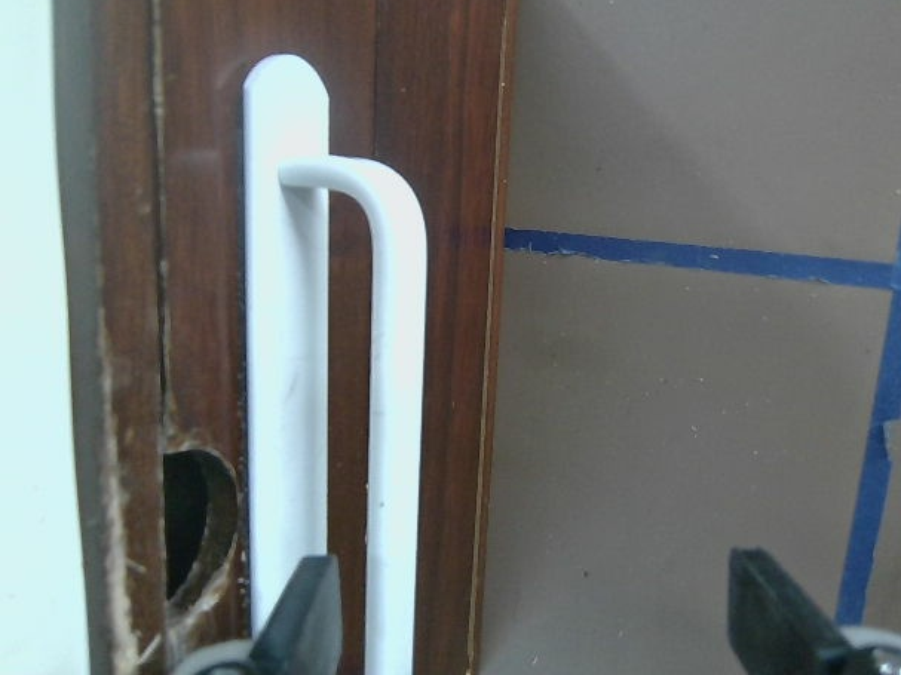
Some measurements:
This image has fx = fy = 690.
the handle alignment move from the gripper's centerline	5.3 centimetres left and 9.2 centimetres up
